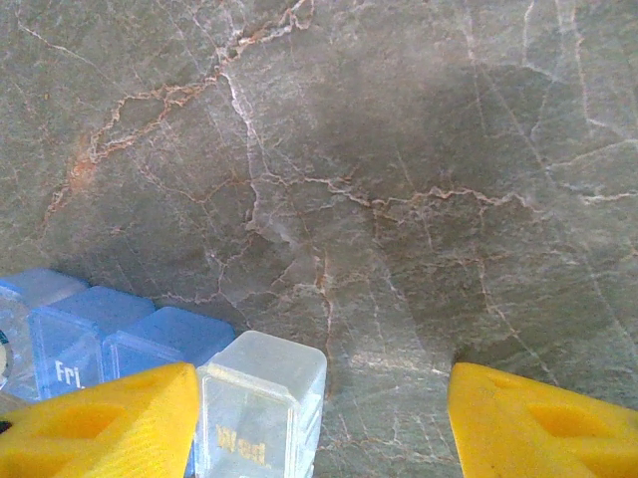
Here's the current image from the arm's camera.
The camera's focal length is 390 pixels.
Can you tell how far the point at column 350, row 340 is from the camera? Report lengths in centimeters. Digits only. 10.2
How far from the camera would you say the point at column 411, row 347 is? Report lengths in centimeters. Digits only. 9.6
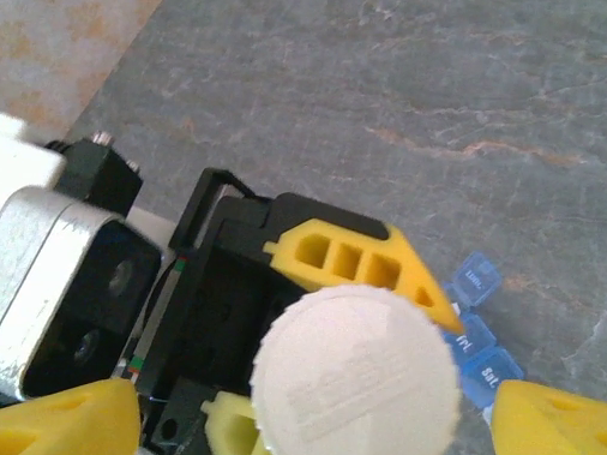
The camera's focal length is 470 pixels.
Can you tell how far the point at column 541, row 79 is from the camera? Report lengths in centimeters. Digits only. 36.7
How far from the camera would you say the point at column 270, row 124 is? Report lengths in centimeters. Digits only. 48.0
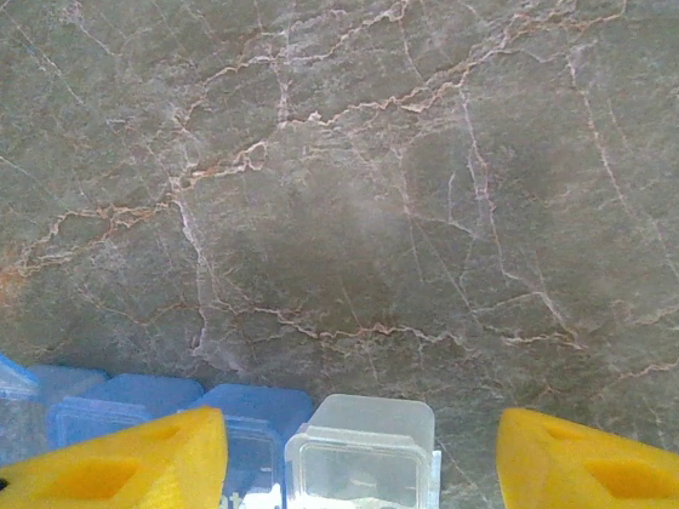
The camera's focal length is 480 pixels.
Can you tell how far the point at column 603, row 423 is from the camera? Report lengths in centimeters. Digits only. 9.8
How far from the camera would you say the point at column 251, row 388 is? Report lengths in centimeters. Digits only. 11.7
